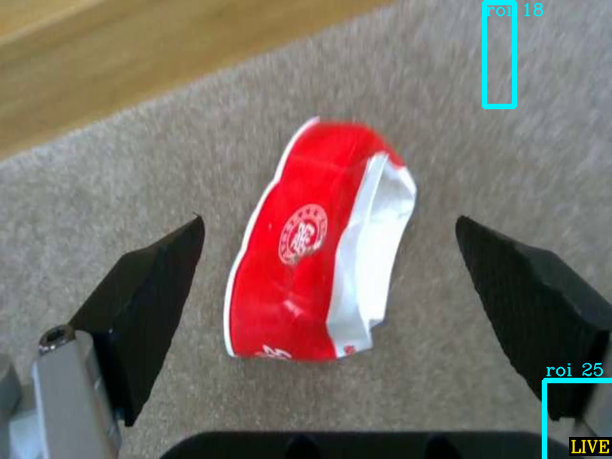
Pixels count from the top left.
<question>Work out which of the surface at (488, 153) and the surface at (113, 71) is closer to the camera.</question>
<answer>surface at (488, 153)</answer>
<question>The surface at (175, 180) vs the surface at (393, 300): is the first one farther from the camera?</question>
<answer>yes</answer>
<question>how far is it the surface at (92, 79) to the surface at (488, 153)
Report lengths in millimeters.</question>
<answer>406</answer>
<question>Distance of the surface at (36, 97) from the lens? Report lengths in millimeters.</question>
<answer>343</answer>
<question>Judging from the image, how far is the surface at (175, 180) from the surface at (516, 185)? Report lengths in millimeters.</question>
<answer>319</answer>
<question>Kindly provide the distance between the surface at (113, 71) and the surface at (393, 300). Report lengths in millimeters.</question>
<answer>344</answer>
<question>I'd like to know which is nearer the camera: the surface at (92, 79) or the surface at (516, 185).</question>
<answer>surface at (516, 185)</answer>
